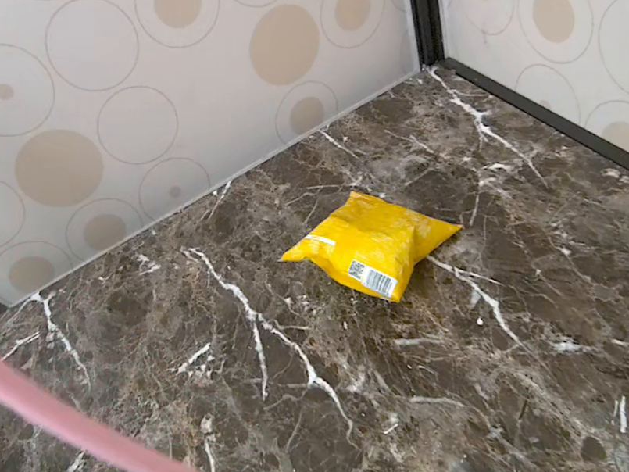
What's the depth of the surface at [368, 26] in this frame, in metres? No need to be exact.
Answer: 0.76 metres
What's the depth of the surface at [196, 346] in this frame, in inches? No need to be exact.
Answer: 21 inches
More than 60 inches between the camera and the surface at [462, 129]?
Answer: nope
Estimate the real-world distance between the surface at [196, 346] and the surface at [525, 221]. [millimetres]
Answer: 350 millimetres
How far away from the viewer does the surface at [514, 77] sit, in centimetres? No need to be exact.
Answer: 69 centimetres
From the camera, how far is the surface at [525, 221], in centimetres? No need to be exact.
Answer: 53 centimetres
